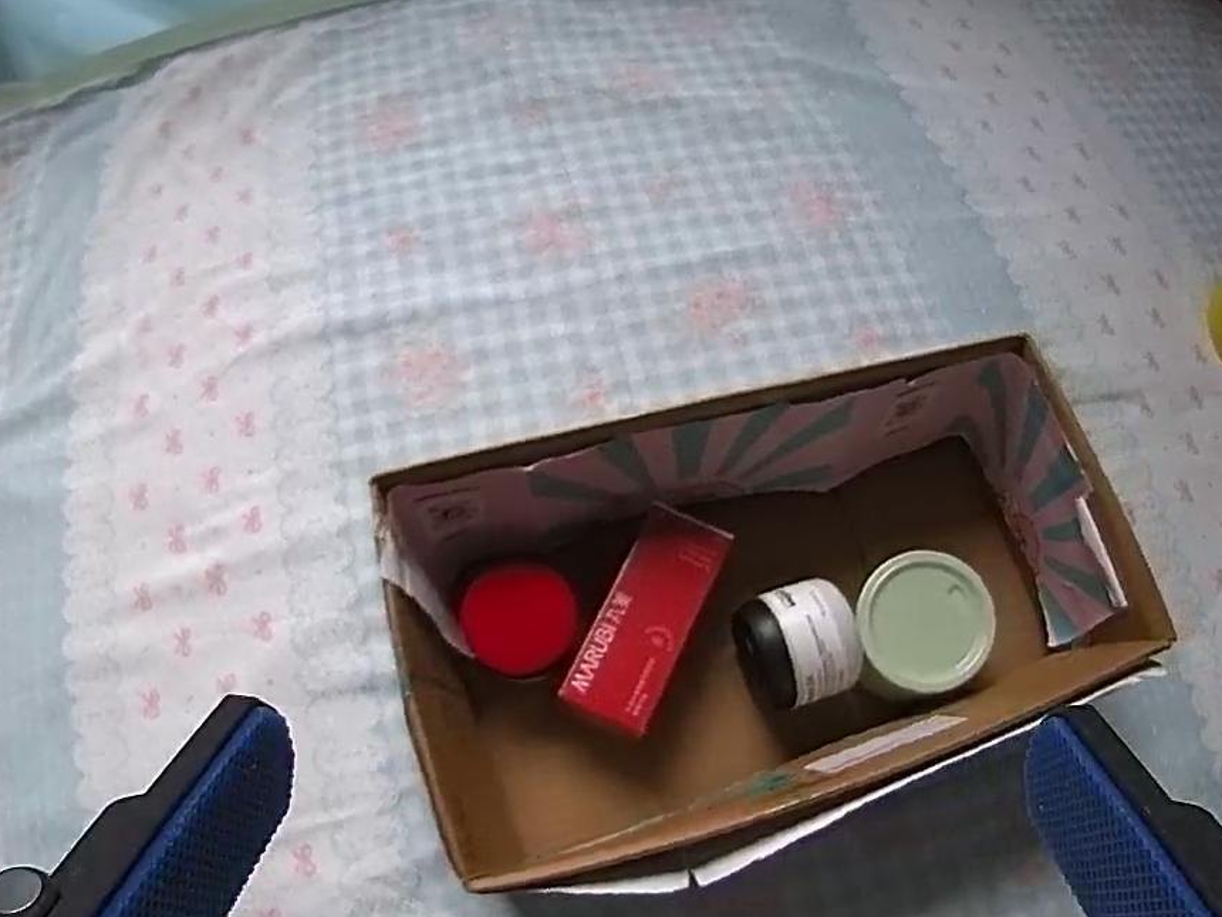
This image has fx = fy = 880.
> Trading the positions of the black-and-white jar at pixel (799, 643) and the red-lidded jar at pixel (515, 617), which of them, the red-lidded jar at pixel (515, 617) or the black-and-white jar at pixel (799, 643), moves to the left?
the black-and-white jar
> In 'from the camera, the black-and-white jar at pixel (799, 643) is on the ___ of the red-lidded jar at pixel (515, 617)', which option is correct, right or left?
right
